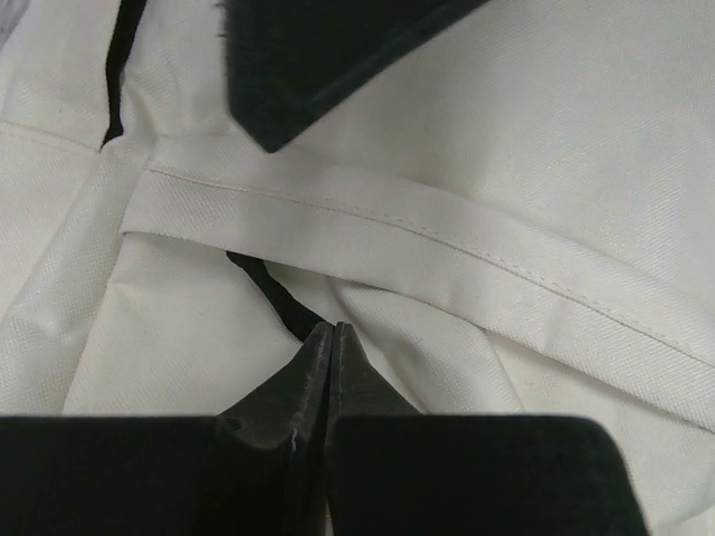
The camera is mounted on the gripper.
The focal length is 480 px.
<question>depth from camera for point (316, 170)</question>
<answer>14.2 centimetres.</answer>
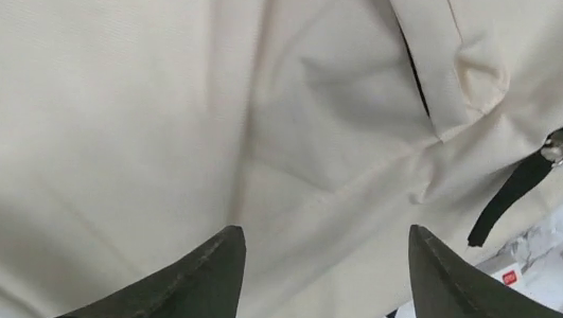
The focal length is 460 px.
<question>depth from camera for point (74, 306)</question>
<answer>19.3 centimetres.</answer>
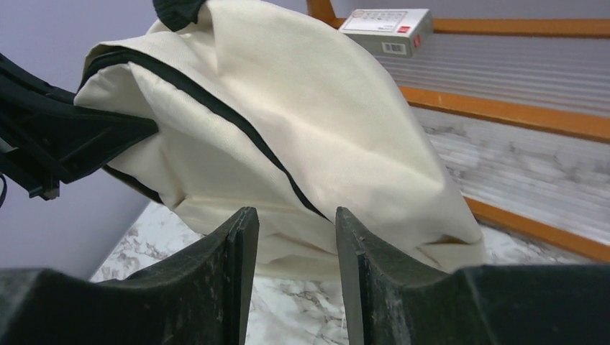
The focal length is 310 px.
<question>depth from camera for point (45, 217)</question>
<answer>62.1 centimetres.</answer>
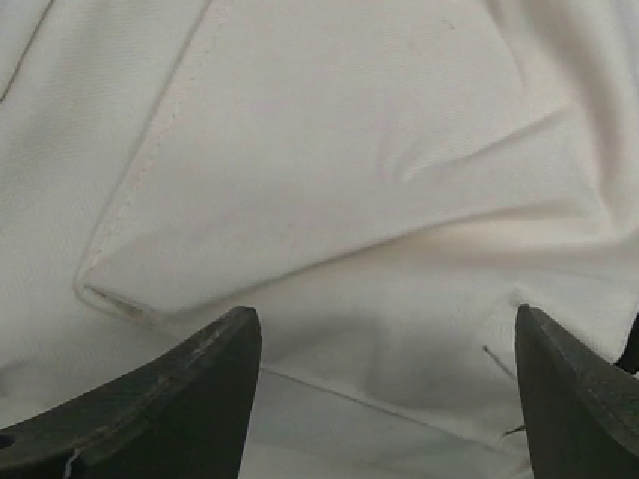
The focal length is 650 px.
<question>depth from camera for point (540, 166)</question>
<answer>21.2 centimetres.</answer>
